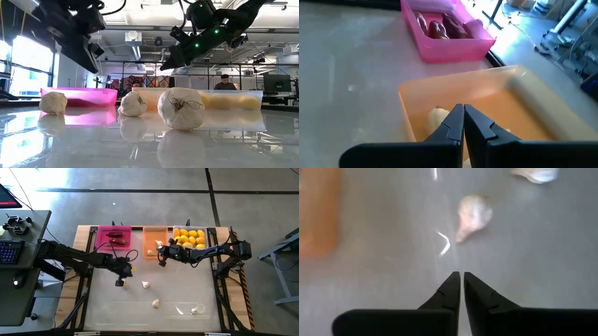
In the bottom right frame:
Work out whether the loose garlic bulb at <472, 213> or the spot at pixel <452, 322> is the more distant one.

the loose garlic bulb at <472, 213>

The spot at pixel <521, 227> — depth?

about 0.217m

The spot at pixel <521, 227> and the loose garlic bulb at <472, 213>: distance?

about 0.086m

Estimate how far from the lens the spot at pixel <311, 321> is.

about 0.175m

